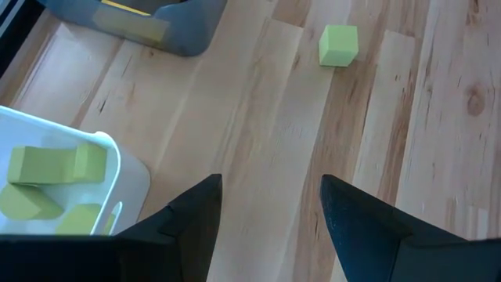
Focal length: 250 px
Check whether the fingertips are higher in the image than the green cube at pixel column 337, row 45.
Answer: no
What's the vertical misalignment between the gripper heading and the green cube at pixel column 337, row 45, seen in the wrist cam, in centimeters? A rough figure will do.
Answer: up by 6 centimeters
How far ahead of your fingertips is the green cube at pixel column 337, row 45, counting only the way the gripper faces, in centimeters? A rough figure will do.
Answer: approx. 17 centimeters
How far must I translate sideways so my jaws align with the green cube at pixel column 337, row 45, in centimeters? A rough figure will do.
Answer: right by 7 centimeters
